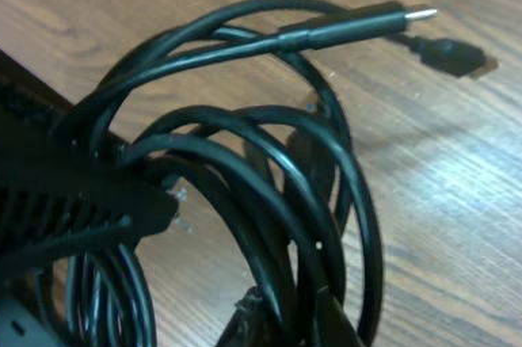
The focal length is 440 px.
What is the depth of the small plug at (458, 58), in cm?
30.6
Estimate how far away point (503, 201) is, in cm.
28.7
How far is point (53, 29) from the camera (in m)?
0.414
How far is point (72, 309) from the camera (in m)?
0.149
